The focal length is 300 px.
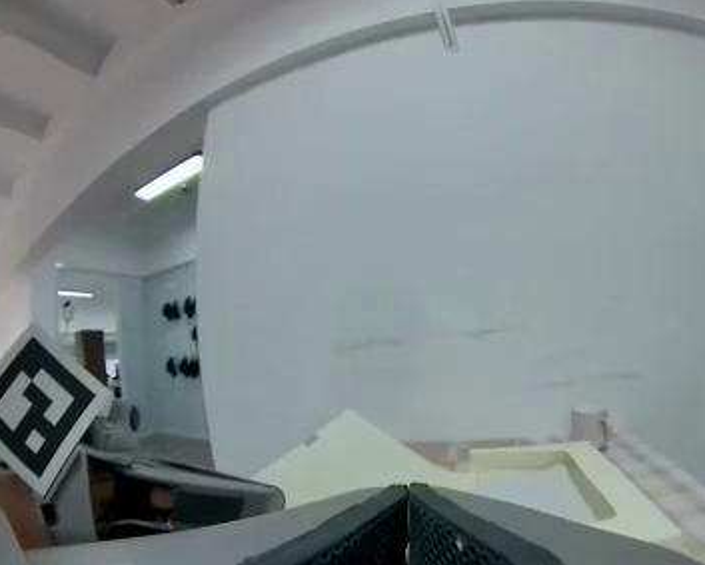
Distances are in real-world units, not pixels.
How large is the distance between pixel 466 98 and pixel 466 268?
54.6 centimetres

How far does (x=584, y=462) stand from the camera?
340 mm

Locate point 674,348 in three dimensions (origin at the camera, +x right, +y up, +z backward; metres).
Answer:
(0.815, -0.133, -0.500)

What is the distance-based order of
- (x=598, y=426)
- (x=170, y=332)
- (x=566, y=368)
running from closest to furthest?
(x=598, y=426) → (x=566, y=368) → (x=170, y=332)

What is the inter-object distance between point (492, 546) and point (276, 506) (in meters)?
0.161

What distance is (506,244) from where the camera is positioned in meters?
0.728

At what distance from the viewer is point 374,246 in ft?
2.862

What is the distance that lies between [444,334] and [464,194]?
1.279 ft

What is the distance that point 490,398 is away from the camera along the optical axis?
2.209ft

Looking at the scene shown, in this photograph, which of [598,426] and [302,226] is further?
[302,226]

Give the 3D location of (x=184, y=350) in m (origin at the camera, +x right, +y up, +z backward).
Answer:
(-2.240, -0.822, -3.777)

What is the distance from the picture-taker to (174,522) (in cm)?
12.5

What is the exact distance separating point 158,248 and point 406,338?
4387 millimetres

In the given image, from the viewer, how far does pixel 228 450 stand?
0.974 meters

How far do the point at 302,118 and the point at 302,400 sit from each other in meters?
0.967

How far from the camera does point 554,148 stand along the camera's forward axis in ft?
2.359

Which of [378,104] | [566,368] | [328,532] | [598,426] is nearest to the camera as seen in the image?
[328,532]

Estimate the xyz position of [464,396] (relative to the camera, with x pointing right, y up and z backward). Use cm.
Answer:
(28.5, -29.0, -70.1)

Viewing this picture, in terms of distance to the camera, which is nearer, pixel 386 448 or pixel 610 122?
pixel 386 448

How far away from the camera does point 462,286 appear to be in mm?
755

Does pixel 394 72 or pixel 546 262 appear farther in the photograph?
pixel 394 72

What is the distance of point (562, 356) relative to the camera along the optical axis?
62.2cm

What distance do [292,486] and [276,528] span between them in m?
0.330
